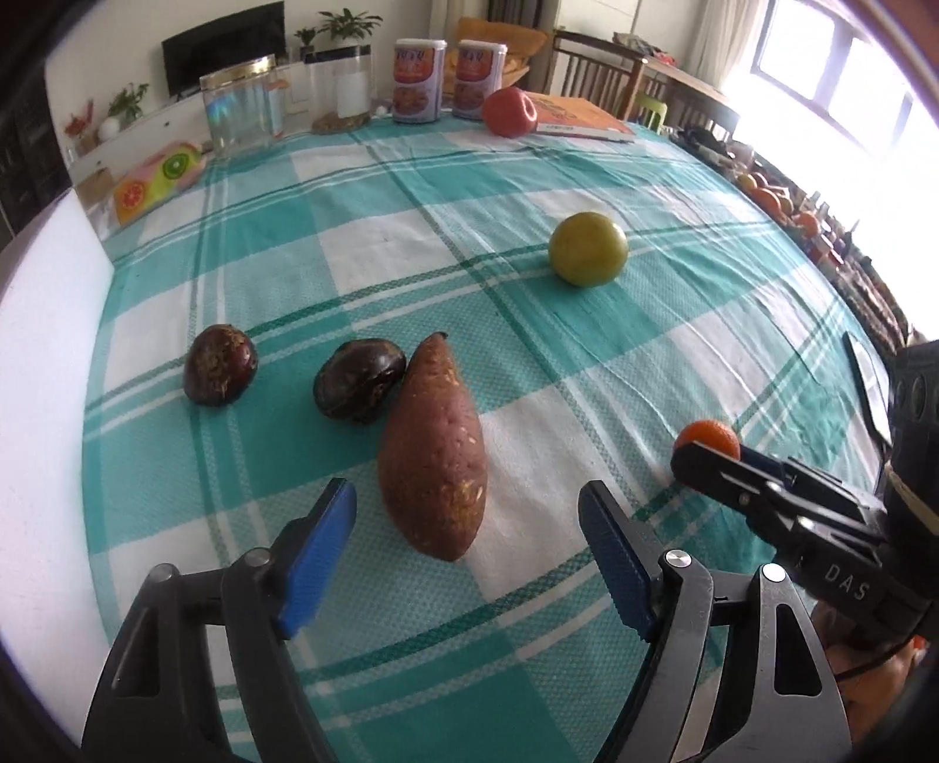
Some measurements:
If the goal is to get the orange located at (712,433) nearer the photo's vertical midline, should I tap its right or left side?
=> Right
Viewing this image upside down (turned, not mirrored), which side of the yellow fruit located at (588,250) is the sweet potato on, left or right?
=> Right
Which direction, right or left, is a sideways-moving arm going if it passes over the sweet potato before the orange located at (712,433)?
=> Right
